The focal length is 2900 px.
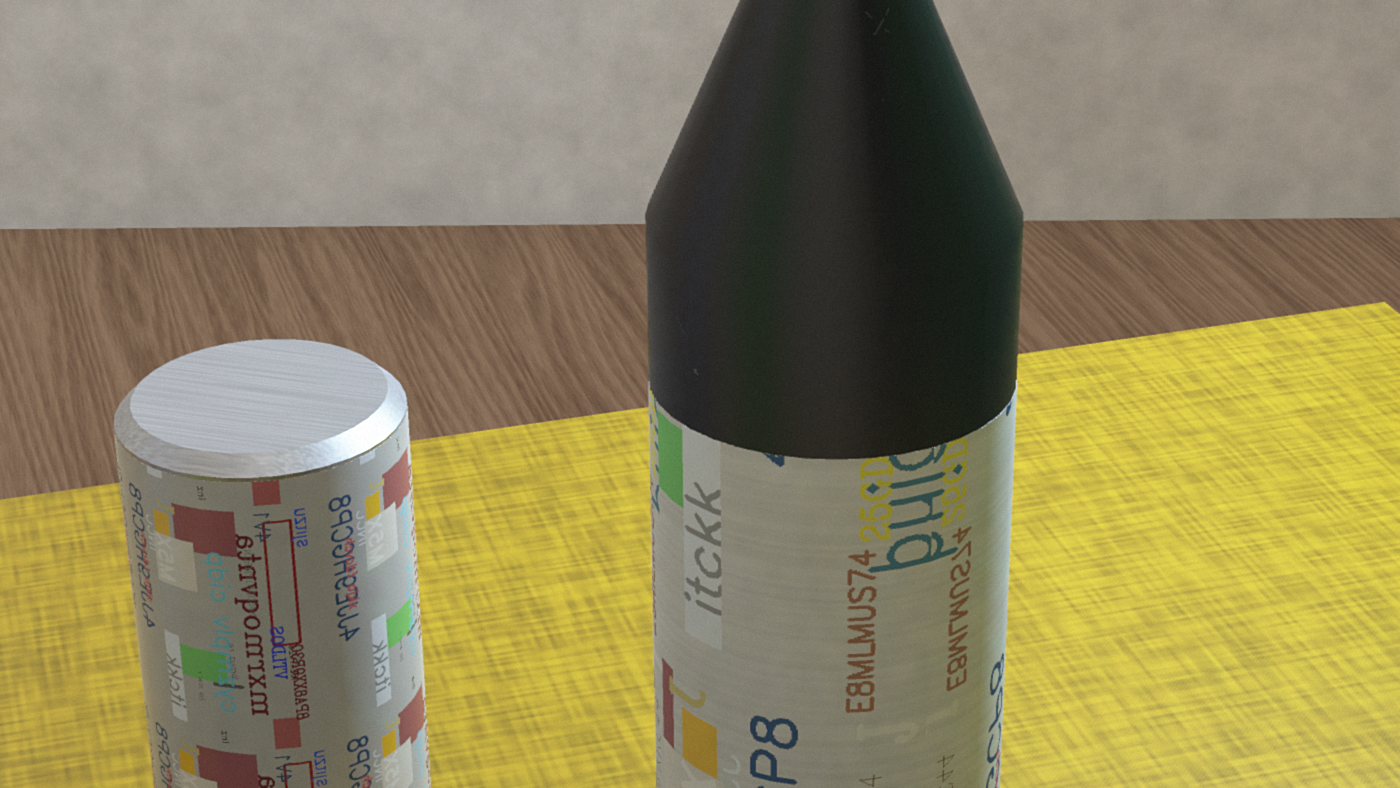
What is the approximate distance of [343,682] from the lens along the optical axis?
659 millimetres

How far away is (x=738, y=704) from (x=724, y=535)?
0.039 metres

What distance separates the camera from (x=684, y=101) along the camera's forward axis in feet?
9.795

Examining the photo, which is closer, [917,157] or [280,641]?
[917,157]

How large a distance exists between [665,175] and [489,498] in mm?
305

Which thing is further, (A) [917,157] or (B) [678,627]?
(B) [678,627]

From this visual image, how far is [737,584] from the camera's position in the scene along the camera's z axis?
584 millimetres

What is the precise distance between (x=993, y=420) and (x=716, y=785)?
0.099 metres

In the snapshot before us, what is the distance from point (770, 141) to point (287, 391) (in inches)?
6.24

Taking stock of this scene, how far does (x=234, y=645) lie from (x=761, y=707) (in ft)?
0.422

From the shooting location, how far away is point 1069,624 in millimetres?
799

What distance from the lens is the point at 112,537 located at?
848mm

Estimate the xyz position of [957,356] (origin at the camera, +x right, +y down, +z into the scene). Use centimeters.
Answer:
(5.0, -0.7, 56.4)

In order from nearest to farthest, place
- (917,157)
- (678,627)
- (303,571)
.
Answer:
(917,157) → (678,627) → (303,571)

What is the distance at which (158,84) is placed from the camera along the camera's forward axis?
2979 mm

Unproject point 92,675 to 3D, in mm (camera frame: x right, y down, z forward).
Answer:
(-163, 76, 780)

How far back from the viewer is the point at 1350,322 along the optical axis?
3.188ft

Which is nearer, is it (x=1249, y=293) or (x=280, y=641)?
(x=280, y=641)

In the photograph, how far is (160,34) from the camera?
9.695ft

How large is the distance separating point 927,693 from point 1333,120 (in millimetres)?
2497

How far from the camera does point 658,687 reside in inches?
24.53

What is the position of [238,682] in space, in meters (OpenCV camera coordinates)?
(-0.104, 0.065, 0.653)

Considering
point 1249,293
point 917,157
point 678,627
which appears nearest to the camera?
point 917,157
